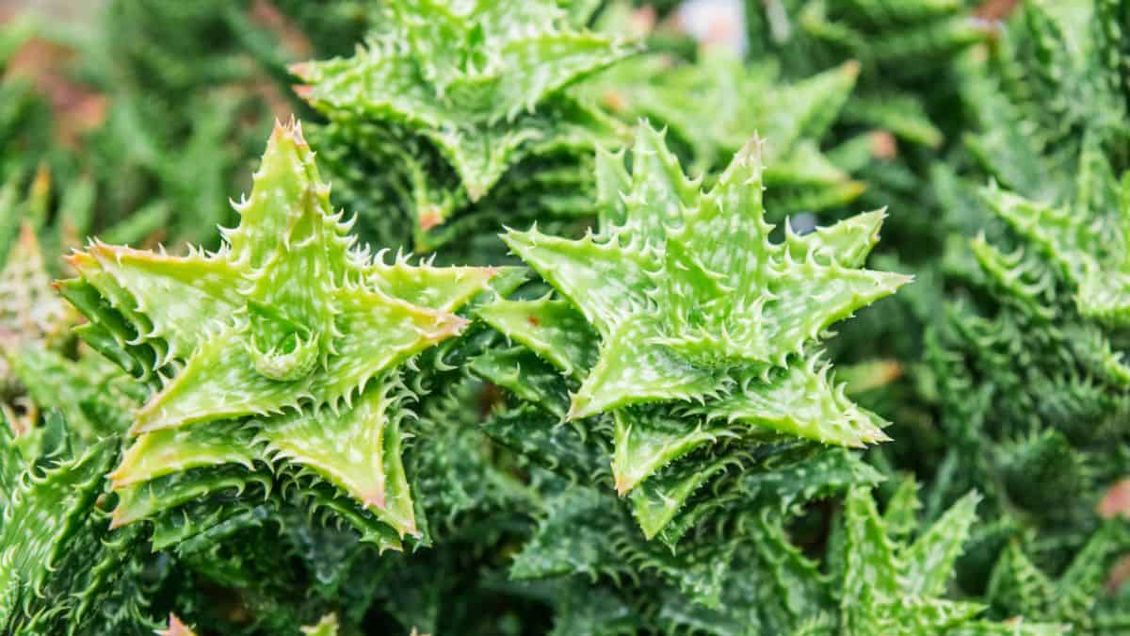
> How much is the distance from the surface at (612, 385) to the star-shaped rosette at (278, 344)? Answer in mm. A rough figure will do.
67
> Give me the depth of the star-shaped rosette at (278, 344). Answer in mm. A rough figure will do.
329
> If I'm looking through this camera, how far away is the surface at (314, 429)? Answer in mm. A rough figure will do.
327
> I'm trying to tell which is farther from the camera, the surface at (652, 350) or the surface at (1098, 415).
surface at (1098, 415)
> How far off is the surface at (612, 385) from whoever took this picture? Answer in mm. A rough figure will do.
330
